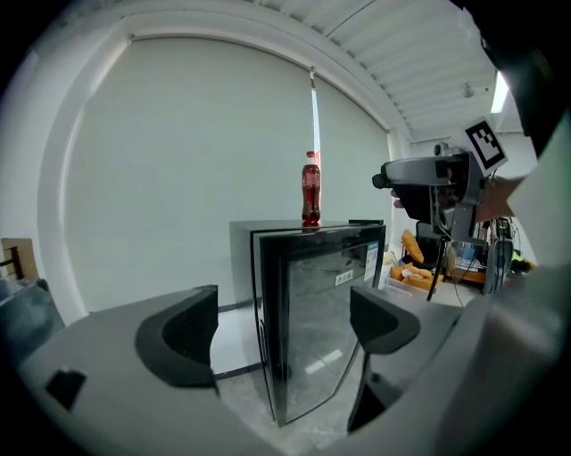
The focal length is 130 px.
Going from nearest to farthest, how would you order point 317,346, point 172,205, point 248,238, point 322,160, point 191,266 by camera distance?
point 248,238 < point 317,346 < point 172,205 < point 191,266 < point 322,160

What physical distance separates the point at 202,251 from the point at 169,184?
38.6 cm

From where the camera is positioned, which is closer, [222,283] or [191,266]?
[191,266]

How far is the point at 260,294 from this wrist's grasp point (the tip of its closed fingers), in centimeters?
9.7

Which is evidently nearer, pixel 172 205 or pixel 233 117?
pixel 172 205

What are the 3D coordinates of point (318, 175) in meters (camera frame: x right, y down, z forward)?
(0.104, -0.160, 0.405)

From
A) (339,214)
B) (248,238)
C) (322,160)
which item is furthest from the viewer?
(339,214)

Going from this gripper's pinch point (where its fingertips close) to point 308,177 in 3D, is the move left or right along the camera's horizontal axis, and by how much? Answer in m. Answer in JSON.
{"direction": "right", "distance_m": 0.060}

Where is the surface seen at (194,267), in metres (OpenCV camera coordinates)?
(-0.498, 0.225, 0.628)

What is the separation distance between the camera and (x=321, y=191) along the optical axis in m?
0.997

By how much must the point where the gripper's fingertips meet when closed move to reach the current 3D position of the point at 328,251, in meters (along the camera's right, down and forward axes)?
(0.065, -0.010, 0.112)

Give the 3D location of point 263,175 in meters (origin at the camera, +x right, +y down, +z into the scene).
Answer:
(-0.134, -0.307, 0.767)

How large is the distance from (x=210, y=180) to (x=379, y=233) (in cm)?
75.9

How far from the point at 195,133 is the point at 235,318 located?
1107 millimetres

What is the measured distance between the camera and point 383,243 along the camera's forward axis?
13.14 inches

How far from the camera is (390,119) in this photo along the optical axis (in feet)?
4.717

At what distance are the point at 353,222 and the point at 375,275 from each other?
170 mm

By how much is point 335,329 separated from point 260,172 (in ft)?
2.621

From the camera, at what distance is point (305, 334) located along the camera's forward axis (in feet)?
0.724

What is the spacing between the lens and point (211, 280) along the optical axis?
68.0 cm

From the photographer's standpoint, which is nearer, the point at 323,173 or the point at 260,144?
the point at 260,144

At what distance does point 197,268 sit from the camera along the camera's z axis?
63.8 centimetres

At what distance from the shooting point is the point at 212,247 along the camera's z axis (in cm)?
67.1

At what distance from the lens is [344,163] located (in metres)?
1.114

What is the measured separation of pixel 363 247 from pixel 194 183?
760 millimetres

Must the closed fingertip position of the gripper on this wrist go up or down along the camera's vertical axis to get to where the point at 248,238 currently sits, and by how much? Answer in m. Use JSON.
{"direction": "up", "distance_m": 0.034}

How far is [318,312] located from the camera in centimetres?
22.9
